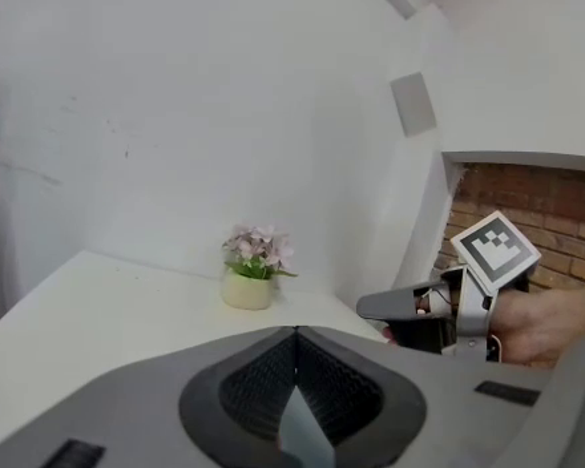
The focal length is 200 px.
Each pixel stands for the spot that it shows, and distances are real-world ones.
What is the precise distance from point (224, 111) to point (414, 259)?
0.81 m

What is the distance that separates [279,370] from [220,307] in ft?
1.27

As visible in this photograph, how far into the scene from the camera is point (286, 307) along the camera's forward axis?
0.54 metres

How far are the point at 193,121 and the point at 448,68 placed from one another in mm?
1068

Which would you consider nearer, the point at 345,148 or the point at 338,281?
the point at 345,148

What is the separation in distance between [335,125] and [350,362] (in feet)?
2.25

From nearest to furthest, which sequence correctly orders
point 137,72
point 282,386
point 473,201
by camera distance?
point 282,386
point 137,72
point 473,201

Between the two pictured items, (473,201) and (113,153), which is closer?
(113,153)

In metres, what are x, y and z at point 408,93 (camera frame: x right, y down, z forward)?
(0.466, -0.559, 0.627)

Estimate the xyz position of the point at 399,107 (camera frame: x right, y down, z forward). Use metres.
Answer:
(0.455, -0.538, 0.698)

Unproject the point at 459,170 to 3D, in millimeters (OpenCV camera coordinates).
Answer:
(725, -268, 694)

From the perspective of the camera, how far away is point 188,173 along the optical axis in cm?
46.6

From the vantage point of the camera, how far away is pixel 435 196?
0.68 m

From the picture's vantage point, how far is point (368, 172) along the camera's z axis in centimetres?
70.3

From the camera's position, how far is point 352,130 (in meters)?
0.64

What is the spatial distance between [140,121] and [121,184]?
0.16 m

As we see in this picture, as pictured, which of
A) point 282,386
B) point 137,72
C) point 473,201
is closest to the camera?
point 282,386

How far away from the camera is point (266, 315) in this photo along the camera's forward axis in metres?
0.47

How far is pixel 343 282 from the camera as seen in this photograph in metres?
0.77

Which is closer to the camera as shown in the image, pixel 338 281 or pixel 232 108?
pixel 232 108

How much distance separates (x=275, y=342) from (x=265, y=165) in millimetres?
519

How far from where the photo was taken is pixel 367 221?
0.75 m

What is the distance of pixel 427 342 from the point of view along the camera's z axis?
176 millimetres
